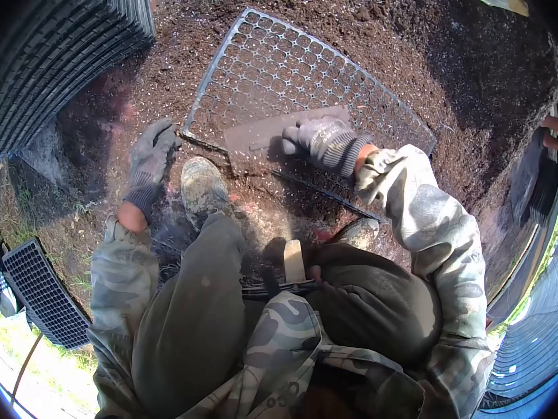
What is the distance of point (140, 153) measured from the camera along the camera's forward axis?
0.856ft

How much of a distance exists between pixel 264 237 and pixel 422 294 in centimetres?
38.7

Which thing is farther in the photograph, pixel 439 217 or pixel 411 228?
pixel 411 228

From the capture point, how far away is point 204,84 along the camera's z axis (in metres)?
0.309

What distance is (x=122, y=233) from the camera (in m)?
0.237

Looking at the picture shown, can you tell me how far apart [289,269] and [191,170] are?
0.270m

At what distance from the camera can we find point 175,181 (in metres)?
0.422

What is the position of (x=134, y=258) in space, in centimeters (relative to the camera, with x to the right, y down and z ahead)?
(-21.3, 7.1, 25.7)

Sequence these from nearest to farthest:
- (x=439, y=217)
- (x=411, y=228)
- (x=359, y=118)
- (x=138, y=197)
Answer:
(x=439, y=217) < (x=411, y=228) < (x=138, y=197) < (x=359, y=118)

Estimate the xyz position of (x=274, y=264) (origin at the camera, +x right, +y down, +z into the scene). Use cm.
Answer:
(-1.2, 14.5, 55.0)

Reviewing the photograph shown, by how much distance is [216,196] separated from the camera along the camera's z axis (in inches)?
15.91

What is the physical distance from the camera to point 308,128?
299 mm

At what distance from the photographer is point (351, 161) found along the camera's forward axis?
265 mm

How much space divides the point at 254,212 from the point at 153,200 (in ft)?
0.788

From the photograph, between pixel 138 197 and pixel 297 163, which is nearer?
pixel 138 197

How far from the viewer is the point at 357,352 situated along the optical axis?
5.90 inches

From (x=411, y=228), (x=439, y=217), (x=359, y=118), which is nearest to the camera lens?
(x=439, y=217)

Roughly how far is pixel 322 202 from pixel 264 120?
22.0cm

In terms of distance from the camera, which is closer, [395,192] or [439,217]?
[439,217]

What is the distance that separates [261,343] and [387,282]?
15.9cm

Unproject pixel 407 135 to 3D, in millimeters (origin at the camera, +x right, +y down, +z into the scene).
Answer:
(293, -169, 405)

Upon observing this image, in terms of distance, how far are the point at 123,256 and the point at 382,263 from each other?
36.6cm

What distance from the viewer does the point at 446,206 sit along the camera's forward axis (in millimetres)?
202
